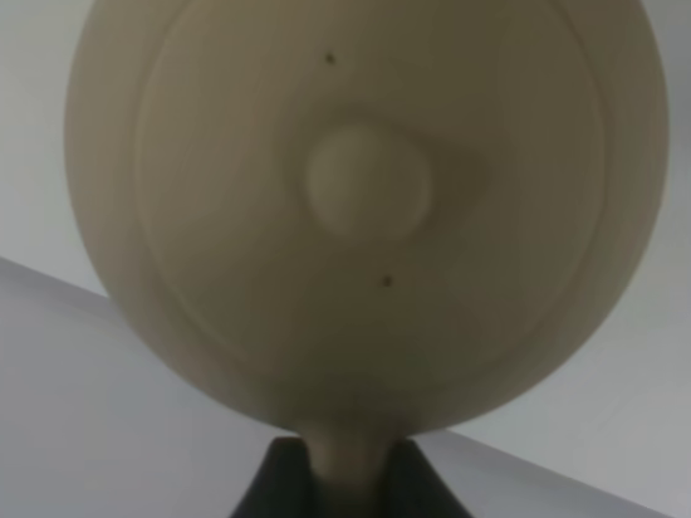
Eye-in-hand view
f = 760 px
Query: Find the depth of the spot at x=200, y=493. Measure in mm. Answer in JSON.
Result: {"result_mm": 322}
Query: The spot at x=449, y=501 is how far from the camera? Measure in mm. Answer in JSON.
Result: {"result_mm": 100}
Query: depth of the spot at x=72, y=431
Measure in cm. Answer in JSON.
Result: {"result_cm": 31.9}
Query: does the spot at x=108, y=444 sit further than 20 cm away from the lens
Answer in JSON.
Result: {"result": true}
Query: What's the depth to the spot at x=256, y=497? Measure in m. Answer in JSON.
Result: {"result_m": 0.098}
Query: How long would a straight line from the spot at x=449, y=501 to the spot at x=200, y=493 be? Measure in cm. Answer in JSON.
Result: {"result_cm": 24.4}
